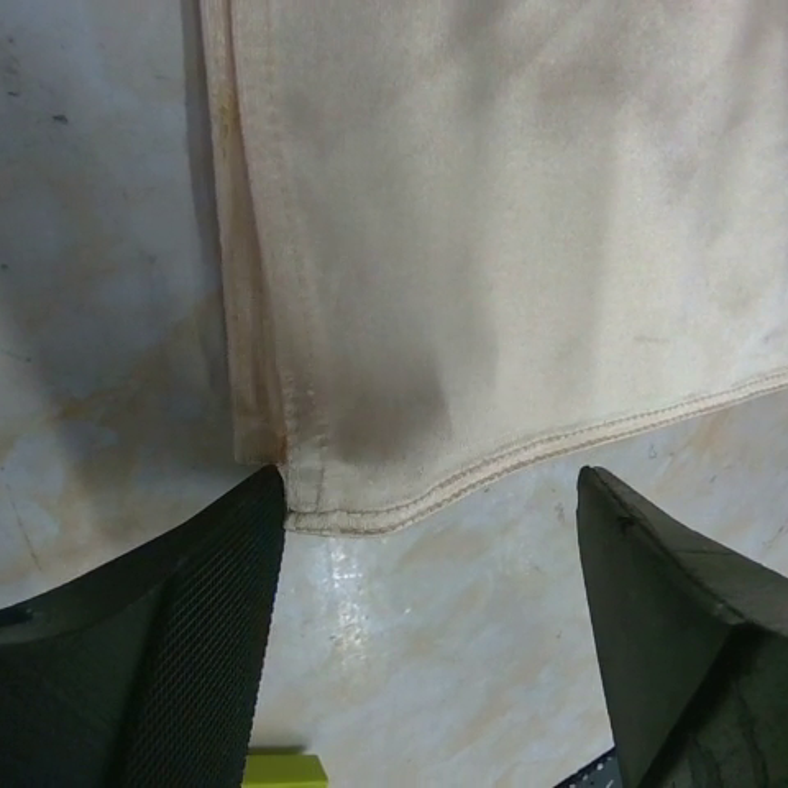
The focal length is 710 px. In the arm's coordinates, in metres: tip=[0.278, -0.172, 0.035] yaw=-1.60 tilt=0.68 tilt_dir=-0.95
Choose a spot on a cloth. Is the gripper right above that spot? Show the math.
Cloth: at (596, 214)
Spot straight below the gripper: (387, 445)
Error right in the image ≈ 0.059 m
Error up in the image ≈ 0.046 m
Image right, in the arm's axes = (cos(yaw), sin(yaw)) = (cos(-1.60), sin(-1.60)) = (-0.029, -1.000)
Image up, in the arm's axes = (-sin(yaw), cos(yaw)) = (1.000, -0.029)
Move = error right × image right + error up × image up = 0.059 × (-0.029, -1.000) + 0.046 × (1.000, -0.029) = (0.044, -0.060) m
Goal = tip + move = (0.278, -0.172) + (0.044, -0.060) = (0.322, -0.232) m
Length of the move = √(0.044² + (-0.060)²) = 0.074 m
Lined up (within 0.02 m)? 0.074 ≥ 0.02, so no
